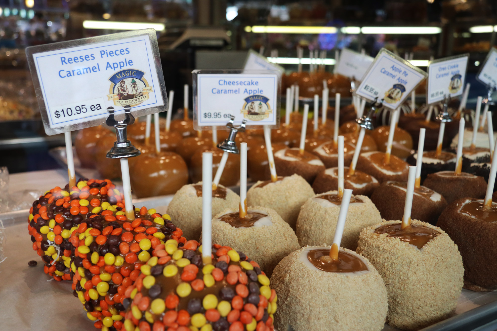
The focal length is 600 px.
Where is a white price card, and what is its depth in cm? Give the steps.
Location: (97, 78)
Edge pixels: (35, 89), (161, 67)
Size in the image = sqrt((161 - 35)^2 + (89 - 67)^2) = 128 px
Actual size ≈ 9.7 cm
Distance from the camera = focal length * actual size / size in the image = 600 * 9.7 / 128 = 45.5 cm
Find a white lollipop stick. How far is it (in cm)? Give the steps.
Location: (206, 207)
Edge pixels: (206, 151), (206, 264)
Size in the image = 264 - 151 = 113 px
Actual size ≈ 7.1 cm
Distance from the camera = focal length * actual size / size in the image = 600 * 7.1 / 113 = 37.7 cm
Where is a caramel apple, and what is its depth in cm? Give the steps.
Location: (349, 182)
Edge pixels: (314, 180), (379, 184)
Size in the image = sqrt((379 - 314)^2 + (184 - 180)^2) = 65 px
Actual size ≈ 6.7 cm
Distance from the camera = focal length * actual size / size in the image = 600 * 6.7 / 65 = 61.8 cm
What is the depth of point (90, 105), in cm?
45.2
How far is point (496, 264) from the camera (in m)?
0.487
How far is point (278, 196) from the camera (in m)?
0.575
